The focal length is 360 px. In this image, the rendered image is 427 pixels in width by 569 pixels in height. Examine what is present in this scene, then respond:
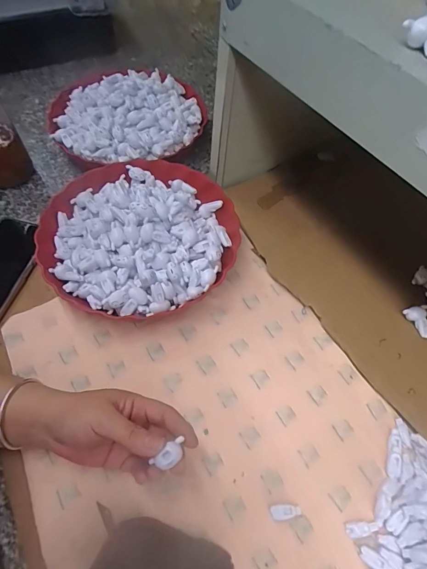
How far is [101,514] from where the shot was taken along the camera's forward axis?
33.2 cm

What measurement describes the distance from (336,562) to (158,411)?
0.209m

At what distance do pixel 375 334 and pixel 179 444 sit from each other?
0.868 feet

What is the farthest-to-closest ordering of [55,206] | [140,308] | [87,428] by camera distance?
[55,206]
[140,308]
[87,428]

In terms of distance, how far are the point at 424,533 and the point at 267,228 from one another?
14.38 inches

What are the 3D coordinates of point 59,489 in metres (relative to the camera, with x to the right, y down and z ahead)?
(-0.143, 0.191, 0.337)

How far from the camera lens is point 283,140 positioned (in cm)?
51.2

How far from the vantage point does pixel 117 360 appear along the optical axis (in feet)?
1.327

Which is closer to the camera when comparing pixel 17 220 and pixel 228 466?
pixel 228 466

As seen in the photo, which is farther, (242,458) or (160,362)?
(160,362)

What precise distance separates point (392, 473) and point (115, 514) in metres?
0.268

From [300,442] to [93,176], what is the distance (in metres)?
0.403

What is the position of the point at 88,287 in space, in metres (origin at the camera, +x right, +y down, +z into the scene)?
(-0.144, 0.004, 0.416)

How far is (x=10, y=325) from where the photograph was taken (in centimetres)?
41.2

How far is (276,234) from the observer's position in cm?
49.6

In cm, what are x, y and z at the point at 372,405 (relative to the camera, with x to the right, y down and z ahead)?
(17.3, 13.2, 39.3)

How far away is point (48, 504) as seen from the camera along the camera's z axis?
0.331 meters

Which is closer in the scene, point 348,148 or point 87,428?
point 87,428

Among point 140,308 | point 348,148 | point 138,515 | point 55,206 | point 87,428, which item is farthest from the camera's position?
point 348,148

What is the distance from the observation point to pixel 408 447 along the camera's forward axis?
37.0cm

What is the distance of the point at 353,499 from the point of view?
0.351 meters

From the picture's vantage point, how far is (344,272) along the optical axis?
48.0cm

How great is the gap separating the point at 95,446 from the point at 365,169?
0.487 meters
